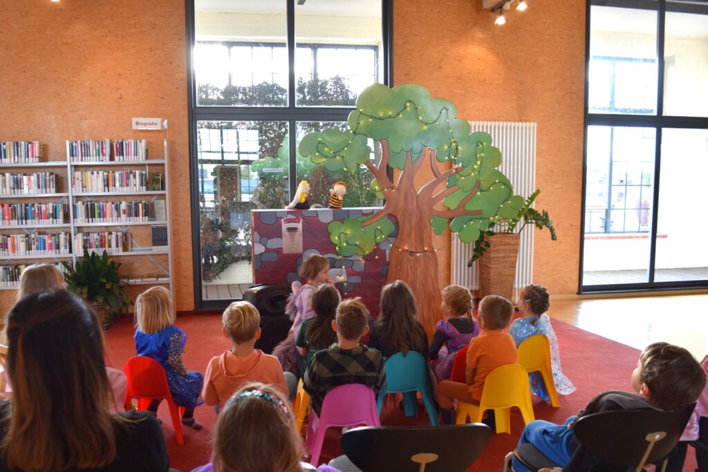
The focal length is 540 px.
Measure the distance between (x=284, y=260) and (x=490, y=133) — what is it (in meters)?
3.11

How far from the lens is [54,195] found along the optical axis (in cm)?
566

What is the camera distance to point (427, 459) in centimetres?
156

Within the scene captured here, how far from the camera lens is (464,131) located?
402 centimetres

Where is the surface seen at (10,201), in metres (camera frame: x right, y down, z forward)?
(-3.62, -0.36, 5.68)

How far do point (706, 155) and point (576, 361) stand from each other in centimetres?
489

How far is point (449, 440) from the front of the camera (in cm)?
155

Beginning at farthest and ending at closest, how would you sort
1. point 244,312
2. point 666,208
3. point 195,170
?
point 666,208, point 195,170, point 244,312

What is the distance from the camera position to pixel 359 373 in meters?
2.39

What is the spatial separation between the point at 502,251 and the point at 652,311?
1883mm

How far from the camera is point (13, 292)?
18.8ft

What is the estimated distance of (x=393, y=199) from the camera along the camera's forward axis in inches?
161

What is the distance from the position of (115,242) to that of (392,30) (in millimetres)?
3892

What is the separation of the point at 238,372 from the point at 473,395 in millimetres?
1185

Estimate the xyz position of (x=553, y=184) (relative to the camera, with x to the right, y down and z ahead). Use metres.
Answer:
(2.52, -0.65, 6.82)

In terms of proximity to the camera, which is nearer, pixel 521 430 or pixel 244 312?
pixel 244 312

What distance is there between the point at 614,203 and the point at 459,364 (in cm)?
517

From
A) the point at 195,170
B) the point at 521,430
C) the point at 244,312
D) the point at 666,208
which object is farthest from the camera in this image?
the point at 666,208

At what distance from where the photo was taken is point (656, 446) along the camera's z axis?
1.78m

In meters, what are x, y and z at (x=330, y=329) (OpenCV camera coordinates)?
(-0.13, 0.52, 2.96)

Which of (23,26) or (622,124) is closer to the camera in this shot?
(23,26)

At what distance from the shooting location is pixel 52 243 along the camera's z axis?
18.5 ft

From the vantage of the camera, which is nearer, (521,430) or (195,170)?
(521,430)
